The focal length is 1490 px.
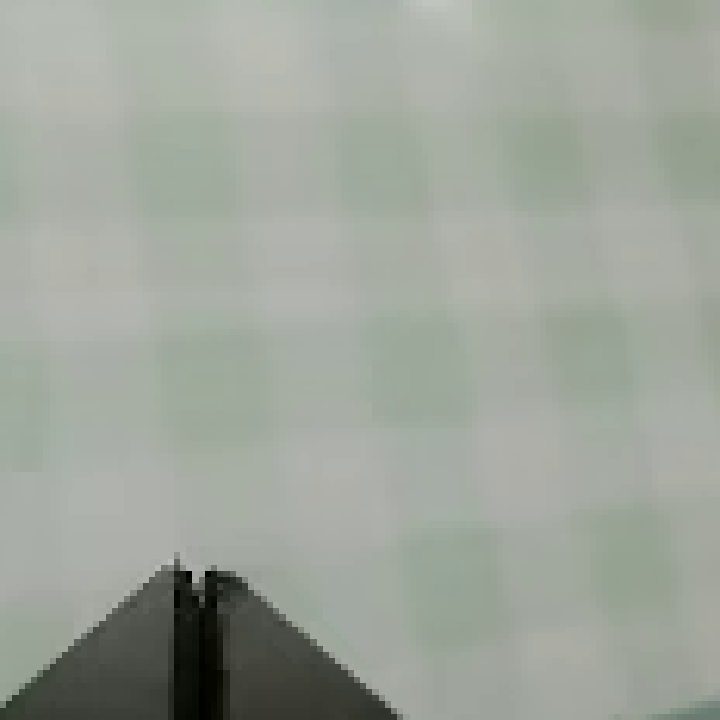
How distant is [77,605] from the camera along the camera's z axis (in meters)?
0.430

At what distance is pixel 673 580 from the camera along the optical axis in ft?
1.779

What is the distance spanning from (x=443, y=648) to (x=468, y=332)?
11.2 cm

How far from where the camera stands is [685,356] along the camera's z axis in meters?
0.578

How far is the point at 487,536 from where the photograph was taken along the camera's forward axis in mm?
510

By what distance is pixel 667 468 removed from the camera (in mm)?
558

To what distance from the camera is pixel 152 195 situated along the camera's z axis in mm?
480

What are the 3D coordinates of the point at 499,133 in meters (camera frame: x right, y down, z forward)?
(0.051, -0.084, 0.562)

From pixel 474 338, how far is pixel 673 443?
3.55 inches

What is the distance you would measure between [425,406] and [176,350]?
3.64 inches

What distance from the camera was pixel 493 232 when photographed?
54.8cm

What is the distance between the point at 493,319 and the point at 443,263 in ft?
0.088

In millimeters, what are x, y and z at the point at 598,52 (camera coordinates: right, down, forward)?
(93, -121, 599)

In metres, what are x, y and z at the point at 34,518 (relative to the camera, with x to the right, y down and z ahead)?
(-0.095, 0.046, 0.430)

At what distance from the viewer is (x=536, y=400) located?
537mm

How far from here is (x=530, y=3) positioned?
0.588 meters

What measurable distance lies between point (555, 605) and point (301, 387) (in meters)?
0.117

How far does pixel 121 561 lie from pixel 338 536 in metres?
0.076
